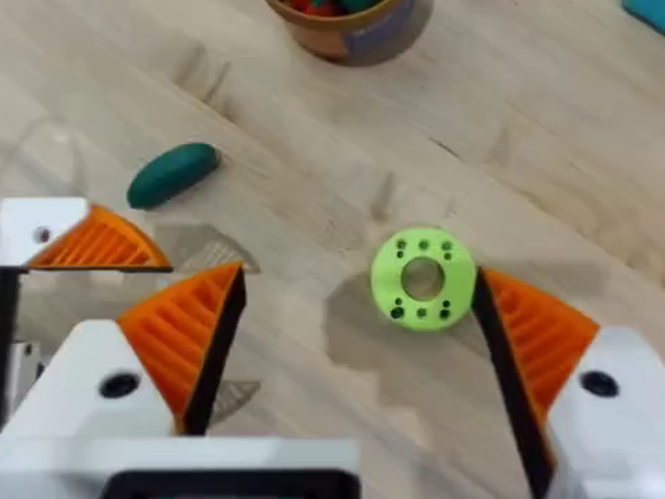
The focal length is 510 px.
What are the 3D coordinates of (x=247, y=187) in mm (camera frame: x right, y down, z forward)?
(-75, -54, 449)

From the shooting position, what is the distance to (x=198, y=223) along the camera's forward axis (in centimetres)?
45.5

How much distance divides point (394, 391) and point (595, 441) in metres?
0.363

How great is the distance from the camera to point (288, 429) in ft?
1.482

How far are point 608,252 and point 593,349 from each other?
0.352 metres

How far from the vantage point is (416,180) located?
431mm

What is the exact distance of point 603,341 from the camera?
0.113m

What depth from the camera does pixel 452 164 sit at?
0.427m

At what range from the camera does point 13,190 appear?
1.537ft

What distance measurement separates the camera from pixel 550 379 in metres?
0.109

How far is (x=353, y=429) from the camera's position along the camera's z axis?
1.459 ft

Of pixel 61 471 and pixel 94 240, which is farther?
pixel 94 240

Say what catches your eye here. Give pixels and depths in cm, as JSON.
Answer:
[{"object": "green disc", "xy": [420, 282], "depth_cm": 42.6}, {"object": "dark green oblong vegetable", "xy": [175, 172], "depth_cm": 41.4}]

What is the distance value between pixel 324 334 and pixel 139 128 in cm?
24.4

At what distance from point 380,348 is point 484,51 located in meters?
0.268

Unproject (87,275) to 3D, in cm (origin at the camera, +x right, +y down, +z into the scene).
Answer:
(-21.9, 2.3, 46.4)

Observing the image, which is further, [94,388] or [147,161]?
[147,161]

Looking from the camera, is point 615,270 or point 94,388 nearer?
point 94,388
